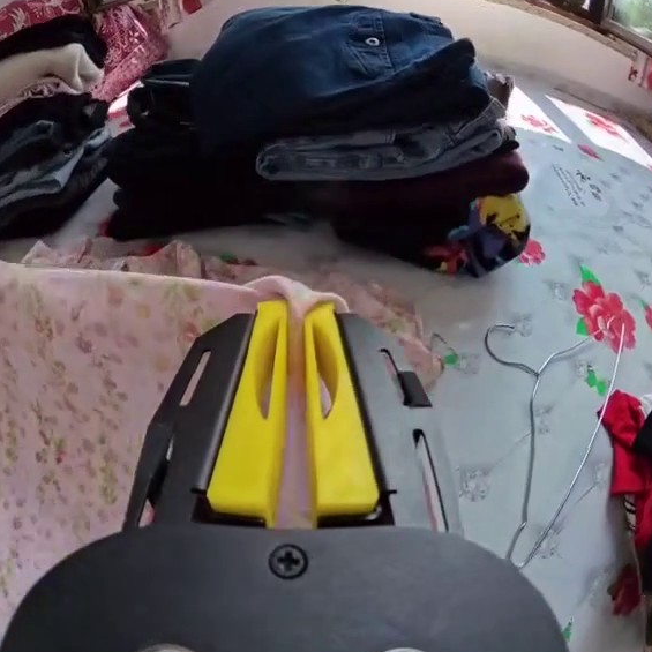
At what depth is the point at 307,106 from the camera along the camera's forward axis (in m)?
0.311

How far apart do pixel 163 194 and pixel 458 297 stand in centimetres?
48.8

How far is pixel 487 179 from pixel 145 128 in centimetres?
49.8

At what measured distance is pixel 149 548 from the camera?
42 mm

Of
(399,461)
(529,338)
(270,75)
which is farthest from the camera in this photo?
(529,338)

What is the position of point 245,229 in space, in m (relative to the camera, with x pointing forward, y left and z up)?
(0.524, 0.135, 0.166)

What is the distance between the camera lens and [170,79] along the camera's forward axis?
0.431 meters

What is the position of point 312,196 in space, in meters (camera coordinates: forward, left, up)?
(0.460, 0.017, 0.192)

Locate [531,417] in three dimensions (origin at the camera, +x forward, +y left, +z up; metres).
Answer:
(0.362, -0.261, -0.114)

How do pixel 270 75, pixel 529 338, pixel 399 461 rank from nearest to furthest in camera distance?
pixel 399 461 → pixel 270 75 → pixel 529 338

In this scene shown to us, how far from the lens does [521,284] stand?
474 mm

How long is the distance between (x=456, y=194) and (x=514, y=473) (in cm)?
34.6

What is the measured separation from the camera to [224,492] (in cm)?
6.0

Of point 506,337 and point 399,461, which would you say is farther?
point 506,337

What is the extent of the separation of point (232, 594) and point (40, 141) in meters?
0.714

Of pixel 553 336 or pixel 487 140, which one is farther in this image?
pixel 553 336

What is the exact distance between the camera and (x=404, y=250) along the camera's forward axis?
18.70 inches

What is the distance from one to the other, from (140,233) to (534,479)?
69.9cm

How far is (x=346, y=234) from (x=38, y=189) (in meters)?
0.602

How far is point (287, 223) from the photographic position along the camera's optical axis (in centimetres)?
51.5

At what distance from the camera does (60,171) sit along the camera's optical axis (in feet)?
1.437

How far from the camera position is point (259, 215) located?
0.503 m
